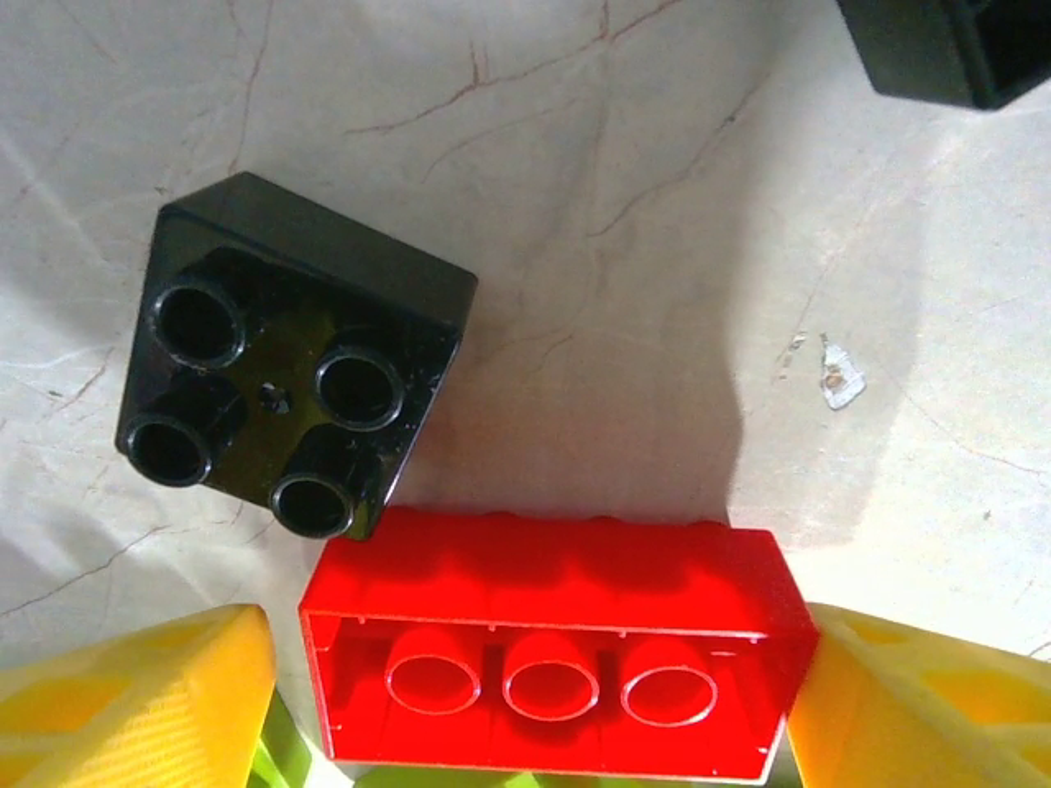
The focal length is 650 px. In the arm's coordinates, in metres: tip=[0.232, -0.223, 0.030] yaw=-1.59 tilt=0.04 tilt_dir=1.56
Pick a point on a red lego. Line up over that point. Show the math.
Red lego: at (495, 641)
Spot straight below the gripper: (521, 640)
Error right in the image ≈ -0.004 m
Error up in the image ≈ 0.001 m
Image right, in the arm's axes = (cos(yaw), sin(yaw)) = (cos(-1.59), sin(-1.59)) = (-0.019, -1.000)
Image up, in the arm's axes = (-sin(yaw), cos(yaw)) = (1.000, -0.019)
Move = error right * image right + error up * image up = -0.004 * (-0.019, -1.000) + 0.001 * (1.000, -0.019) = (0.001, 0.004) m
Target = tip + move = (0.232, -0.223) + (0.001, 0.004) = (0.233, -0.219) m
Distance to move = sqrt(0.001^2 + 0.004^2) = 0.004 m
Lined up before the move (within 0.02 m)? 0.004 < 0.02, so yes
